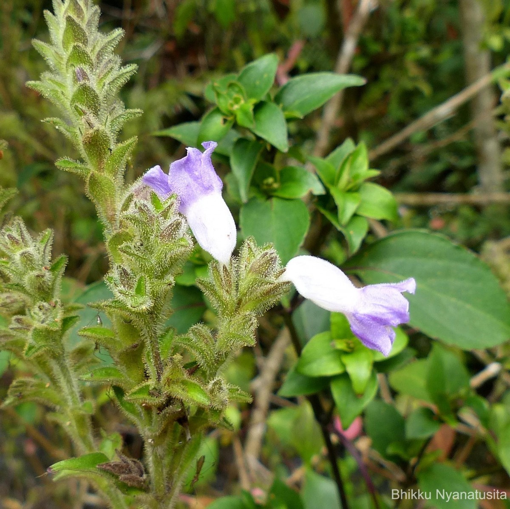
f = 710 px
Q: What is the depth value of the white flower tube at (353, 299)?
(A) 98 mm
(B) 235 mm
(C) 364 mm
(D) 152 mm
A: D
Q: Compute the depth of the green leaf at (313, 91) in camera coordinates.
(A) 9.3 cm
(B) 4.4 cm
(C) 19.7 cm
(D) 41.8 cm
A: C
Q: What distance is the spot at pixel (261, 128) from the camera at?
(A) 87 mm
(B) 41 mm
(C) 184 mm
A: C
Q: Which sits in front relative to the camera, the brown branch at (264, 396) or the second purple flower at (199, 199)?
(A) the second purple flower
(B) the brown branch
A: A
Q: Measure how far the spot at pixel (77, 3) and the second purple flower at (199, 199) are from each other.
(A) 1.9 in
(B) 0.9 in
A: A
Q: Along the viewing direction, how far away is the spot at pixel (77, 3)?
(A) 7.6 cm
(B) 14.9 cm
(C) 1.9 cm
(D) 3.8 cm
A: B
